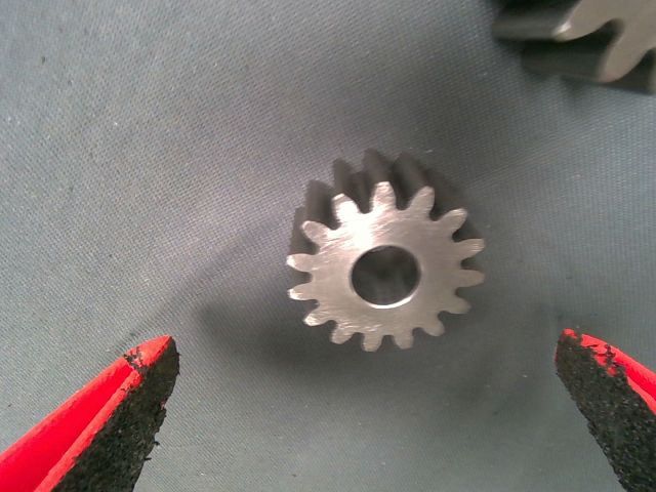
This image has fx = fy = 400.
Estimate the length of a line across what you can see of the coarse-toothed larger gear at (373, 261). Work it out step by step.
Actual span ~ 3.8 cm
Edges: (310, 325), (433, 202)
Span in the image = sqrt((433 - 310)**2 + (325 - 202)**2) = 174 px
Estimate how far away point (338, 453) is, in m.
0.144
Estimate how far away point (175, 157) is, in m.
0.095
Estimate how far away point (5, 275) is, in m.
0.109
